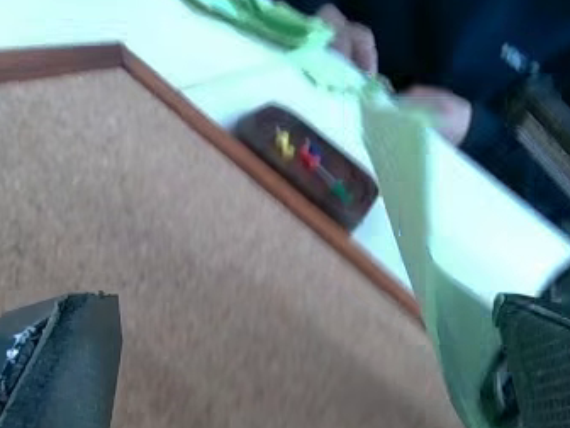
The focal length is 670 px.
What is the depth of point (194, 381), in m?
0.207
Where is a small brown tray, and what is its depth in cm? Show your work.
Location: (282, 140)
Opposite edges: (251, 113), (368, 211)
Apparent size = sqrt((368 - 251)^2 + (211 - 113)^2) = 153 px
Actual size ≈ 8.9 cm
Depth = focal length * actual size / apparent size = 670 * 8.9 / 153 = 39.0 cm
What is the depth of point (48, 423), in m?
0.067
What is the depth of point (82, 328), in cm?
8.3
